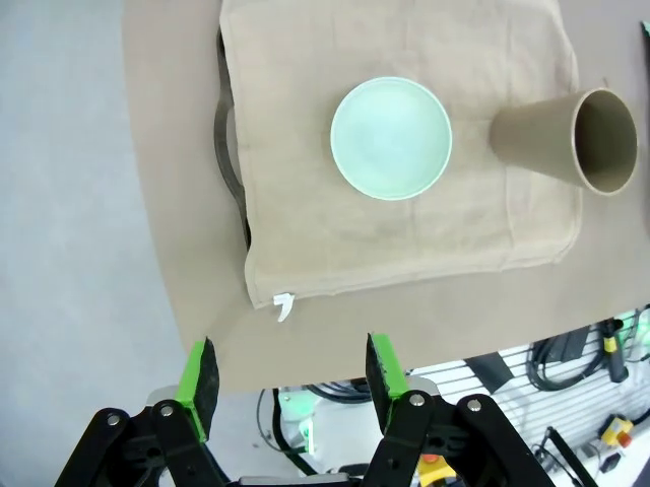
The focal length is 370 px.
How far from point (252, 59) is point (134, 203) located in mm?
1086

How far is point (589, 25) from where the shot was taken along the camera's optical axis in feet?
1.08

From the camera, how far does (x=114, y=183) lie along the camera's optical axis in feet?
4.06

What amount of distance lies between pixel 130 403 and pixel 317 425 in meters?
1.38

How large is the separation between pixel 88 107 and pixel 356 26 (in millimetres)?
1267

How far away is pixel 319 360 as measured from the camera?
1.477 feet

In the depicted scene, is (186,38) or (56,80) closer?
(186,38)

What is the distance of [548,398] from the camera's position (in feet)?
2.17

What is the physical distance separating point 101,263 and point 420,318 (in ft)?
4.41

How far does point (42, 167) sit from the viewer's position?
120.7cm

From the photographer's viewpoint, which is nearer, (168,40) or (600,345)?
(168,40)

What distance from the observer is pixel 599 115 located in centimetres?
24.3

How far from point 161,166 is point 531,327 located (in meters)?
0.52

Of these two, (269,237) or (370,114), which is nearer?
(370,114)

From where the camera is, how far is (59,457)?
65.22 inches

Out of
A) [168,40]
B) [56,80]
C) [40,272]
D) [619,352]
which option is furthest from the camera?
[40,272]

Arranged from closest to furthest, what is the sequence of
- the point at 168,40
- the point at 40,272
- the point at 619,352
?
the point at 168,40 < the point at 619,352 < the point at 40,272

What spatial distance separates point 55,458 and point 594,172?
2766 mm

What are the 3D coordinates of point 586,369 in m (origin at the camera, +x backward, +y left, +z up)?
(-0.644, -0.607, -0.267)

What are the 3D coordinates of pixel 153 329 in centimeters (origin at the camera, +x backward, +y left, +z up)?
(-141.4, 68.1, -32.5)

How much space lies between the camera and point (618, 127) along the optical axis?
226 millimetres

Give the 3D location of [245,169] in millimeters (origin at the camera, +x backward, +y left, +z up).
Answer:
(-372, 75, 85)

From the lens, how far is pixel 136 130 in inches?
14.58
